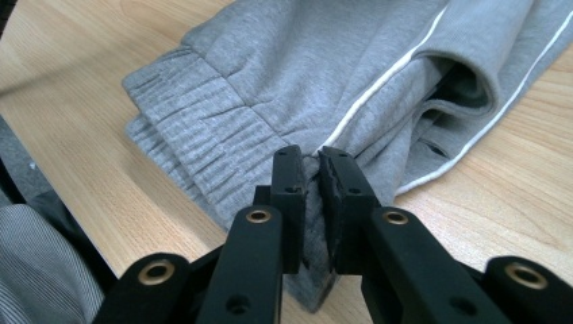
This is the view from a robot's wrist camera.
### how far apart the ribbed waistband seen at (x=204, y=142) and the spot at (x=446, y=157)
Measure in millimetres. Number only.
109

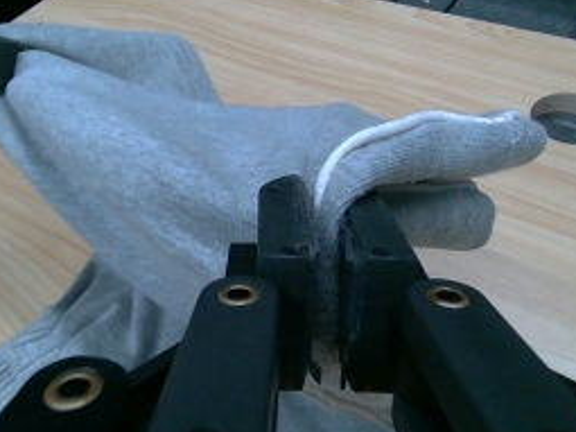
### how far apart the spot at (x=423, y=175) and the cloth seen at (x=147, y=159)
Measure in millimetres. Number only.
77

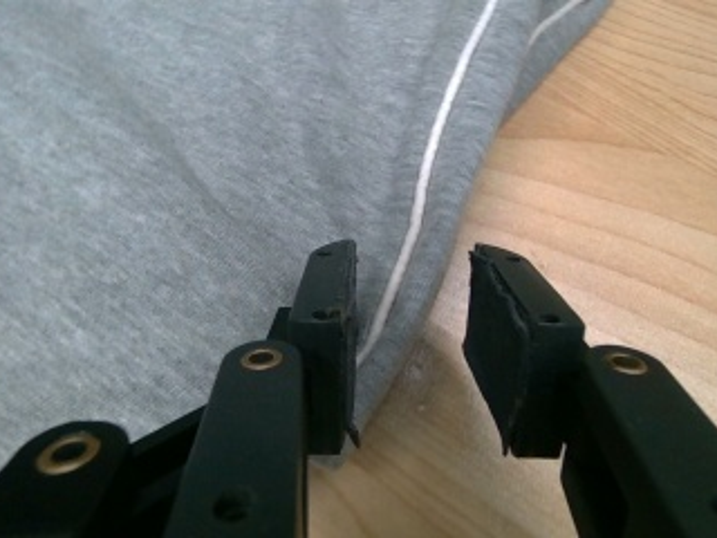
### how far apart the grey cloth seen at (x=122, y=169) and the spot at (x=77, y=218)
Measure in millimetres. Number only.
18

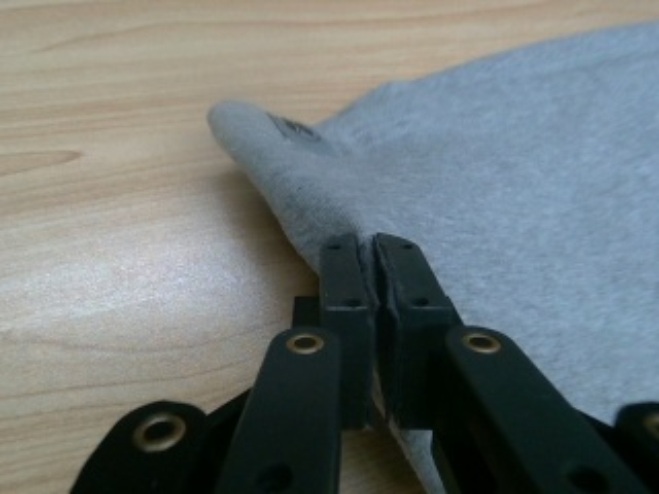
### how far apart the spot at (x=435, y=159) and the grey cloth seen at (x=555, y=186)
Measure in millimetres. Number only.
50

